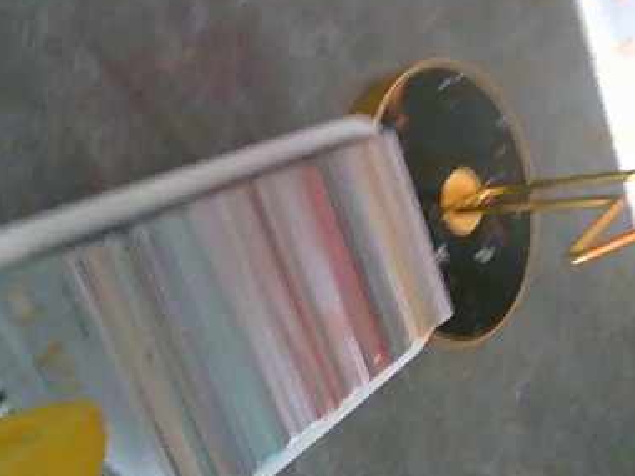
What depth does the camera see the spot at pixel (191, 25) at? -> That's 26.8cm.
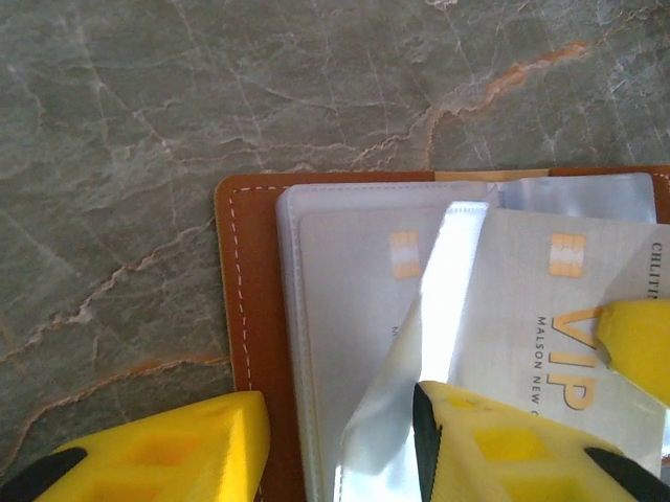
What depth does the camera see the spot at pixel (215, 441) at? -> That's 6.8cm.
